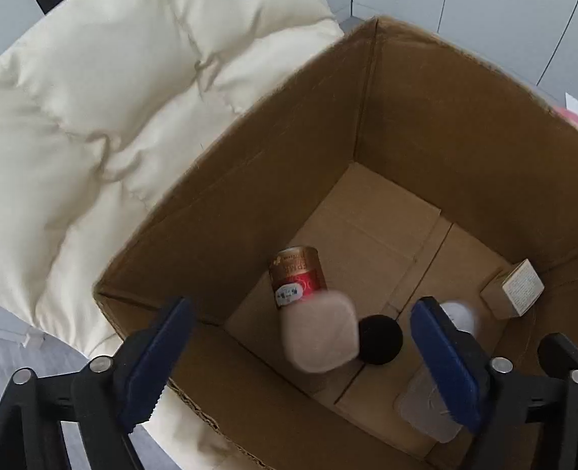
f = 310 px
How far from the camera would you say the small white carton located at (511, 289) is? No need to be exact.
That's 27 cm.

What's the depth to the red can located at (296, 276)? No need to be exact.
Looks like 29 cm.

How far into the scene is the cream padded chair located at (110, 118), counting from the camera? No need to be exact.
It's 25 cm away.

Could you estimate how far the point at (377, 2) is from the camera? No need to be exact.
Looks like 105 cm.

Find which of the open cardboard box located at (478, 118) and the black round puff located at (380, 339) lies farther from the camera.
Looks like the black round puff.

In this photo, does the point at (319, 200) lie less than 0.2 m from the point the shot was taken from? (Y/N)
N

